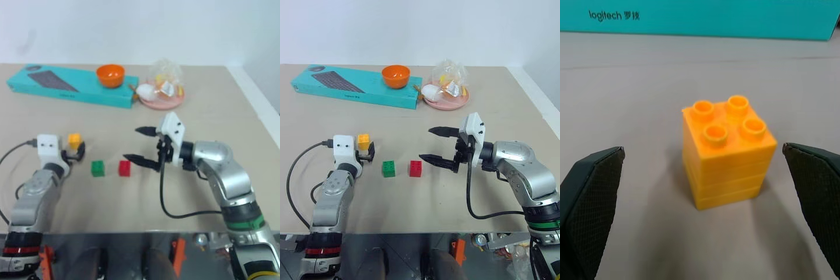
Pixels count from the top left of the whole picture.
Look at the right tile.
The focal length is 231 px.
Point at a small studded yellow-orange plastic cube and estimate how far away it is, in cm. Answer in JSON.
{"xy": [727, 152], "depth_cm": 9.0}
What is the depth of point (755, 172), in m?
0.10
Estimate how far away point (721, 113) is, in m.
0.11
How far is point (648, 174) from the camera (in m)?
0.12
